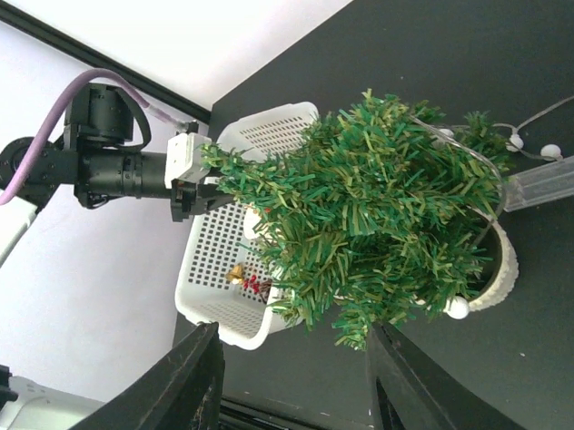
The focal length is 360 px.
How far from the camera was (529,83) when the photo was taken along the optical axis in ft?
1.271

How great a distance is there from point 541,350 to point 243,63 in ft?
2.602

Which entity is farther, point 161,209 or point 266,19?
point 161,209

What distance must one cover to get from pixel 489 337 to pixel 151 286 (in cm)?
72.5

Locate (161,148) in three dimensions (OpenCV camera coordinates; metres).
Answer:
(-0.333, -0.177, 0.938)

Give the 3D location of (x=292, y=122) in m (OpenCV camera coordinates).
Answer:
(0.009, -0.143, 0.548)

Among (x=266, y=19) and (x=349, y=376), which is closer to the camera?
(x=349, y=376)

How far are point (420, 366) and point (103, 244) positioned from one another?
84.6cm

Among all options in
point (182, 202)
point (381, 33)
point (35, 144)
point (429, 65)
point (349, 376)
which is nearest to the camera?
point (35, 144)

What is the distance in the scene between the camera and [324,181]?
0.720 ft

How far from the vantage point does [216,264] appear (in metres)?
0.660

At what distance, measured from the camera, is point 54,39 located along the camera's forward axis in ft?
2.561

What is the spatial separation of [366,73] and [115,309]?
70.4 cm

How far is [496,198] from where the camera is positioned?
7.70 inches

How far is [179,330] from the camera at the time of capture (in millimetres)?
797

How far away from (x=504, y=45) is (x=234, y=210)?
482 millimetres

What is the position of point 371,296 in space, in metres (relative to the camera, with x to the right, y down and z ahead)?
(0.046, 0.044, 0.194)

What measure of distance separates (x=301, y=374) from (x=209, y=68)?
726 millimetres

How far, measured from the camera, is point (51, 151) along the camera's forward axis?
0.361 m

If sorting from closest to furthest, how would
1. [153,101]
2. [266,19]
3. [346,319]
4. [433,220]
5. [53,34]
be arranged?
[433,220] → [346,319] → [266,19] → [53,34] → [153,101]

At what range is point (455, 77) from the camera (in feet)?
1.503

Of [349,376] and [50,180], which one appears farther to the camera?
[349,376]

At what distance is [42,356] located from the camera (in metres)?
0.674
